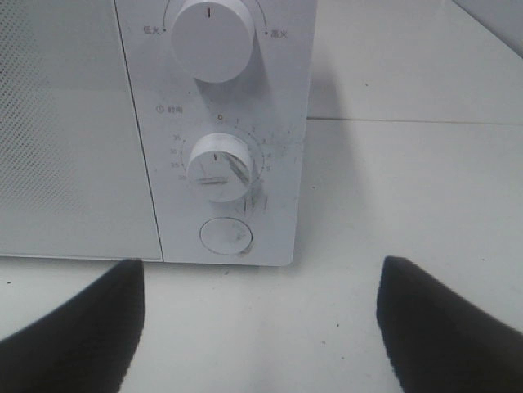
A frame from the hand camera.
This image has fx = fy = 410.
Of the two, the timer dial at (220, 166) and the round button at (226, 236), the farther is the round button.
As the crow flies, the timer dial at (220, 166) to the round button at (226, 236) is 3 inches.
